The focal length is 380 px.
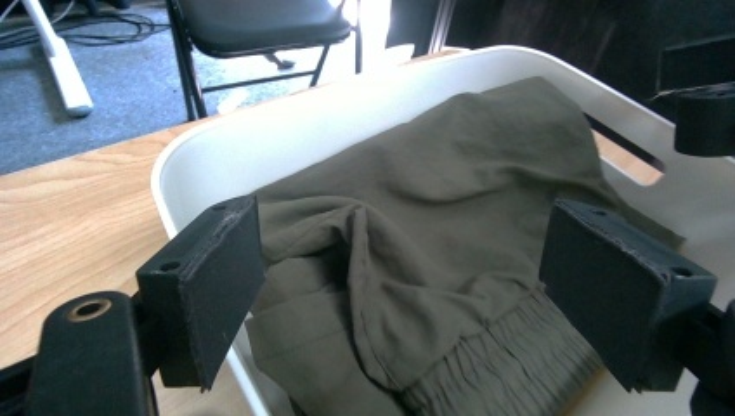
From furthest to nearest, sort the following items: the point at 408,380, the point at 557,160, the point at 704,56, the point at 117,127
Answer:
the point at 117,127 > the point at 557,160 > the point at 704,56 > the point at 408,380

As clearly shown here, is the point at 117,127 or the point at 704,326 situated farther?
the point at 117,127

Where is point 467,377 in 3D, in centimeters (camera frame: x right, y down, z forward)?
(4.4, 7.4, 16.4)

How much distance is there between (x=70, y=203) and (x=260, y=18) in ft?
2.32

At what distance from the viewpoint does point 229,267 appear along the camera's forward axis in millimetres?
81

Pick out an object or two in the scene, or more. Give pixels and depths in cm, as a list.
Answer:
- elastic waistband [486,364]: 16.9 cm

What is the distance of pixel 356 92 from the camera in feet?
0.72

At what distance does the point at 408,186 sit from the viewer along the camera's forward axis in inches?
9.59

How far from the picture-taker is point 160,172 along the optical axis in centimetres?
15.6

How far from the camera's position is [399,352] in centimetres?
16.7

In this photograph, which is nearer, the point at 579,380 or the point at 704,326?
the point at 704,326

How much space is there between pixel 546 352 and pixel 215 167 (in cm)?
18.7

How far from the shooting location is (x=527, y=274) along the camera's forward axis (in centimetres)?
20.9

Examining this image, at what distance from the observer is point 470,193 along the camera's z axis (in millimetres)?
251

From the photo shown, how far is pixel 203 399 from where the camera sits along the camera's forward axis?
18.3 cm

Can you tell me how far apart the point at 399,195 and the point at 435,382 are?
11.8 centimetres

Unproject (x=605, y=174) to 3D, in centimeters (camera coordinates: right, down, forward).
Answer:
(17.1, -2.4, 26.5)

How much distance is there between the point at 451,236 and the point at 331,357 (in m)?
0.12
